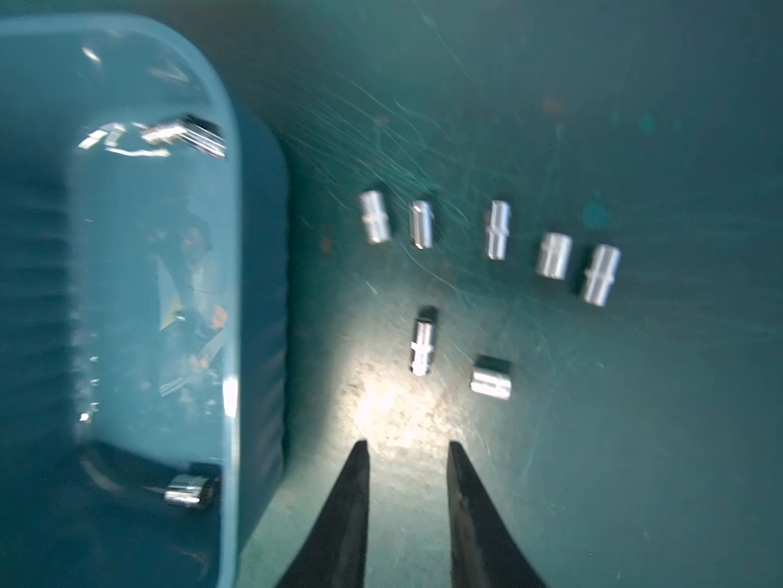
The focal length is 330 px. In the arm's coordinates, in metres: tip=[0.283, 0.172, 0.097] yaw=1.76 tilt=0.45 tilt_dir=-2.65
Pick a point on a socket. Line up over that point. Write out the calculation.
Socket: pixel (189, 490)
Going straight down, the gripper lands at: (422, 378)
Offset right in the image ≈ -0.138 m
Offset up in the image ≈ -0.067 m
Image right, in the arm's axes = (cos(yaw), sin(yaw)) = (cos(1.76), sin(1.76)) = (-0.188, 0.982)
Image up, in the arm's axes = (-sin(yaw), cos(yaw)) = (-0.982, -0.188)
Move = offset right × image right + offset up × image up = -0.138 × (-0.188, 0.982) + (-0.067) × (-0.982, -0.188) = (0.092, -0.123) m
Goal = tip + move = (0.283, 0.172) + (0.092, -0.123) = (0.375, 0.049) m
Length of the move = √(0.092² + (-0.123)²) = 0.154 m
Already lined up (within 0.02 m)? 0.154 ≥ 0.02, so no
